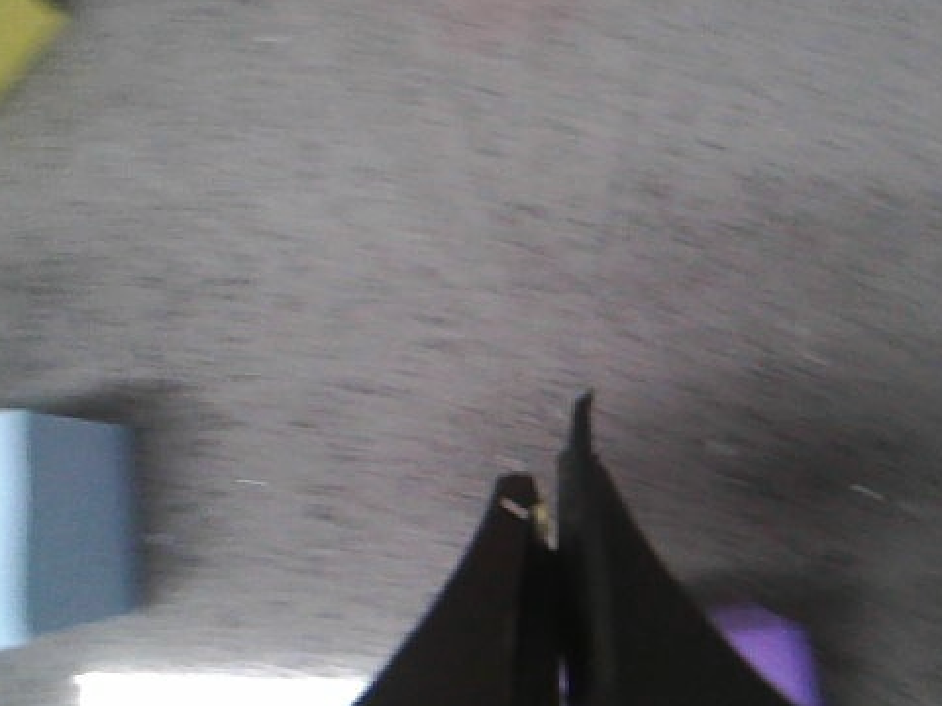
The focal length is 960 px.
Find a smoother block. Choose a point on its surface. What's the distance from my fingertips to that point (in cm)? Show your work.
Where the fingertips would meet: pixel (562, 546), depth ~ 11.7 cm
Smoother block: pixel (26, 554), depth ~ 24.9 cm
Forward = object depth - fingertip depth = 24.9 - 11.7 = 13.2 cm
Right of the fingertips ~ -13.3 cm
Down from the fingertips ~ 3.8 cm
Straight-line distance = sqrt(forward**2 + right**2 + down**2) = sqrt(13.2**2 + (-13.3)**2 + 3.8**2) = 19.1 cm
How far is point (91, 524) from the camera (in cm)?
28.3
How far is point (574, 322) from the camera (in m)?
0.311
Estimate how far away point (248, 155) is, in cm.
33.1
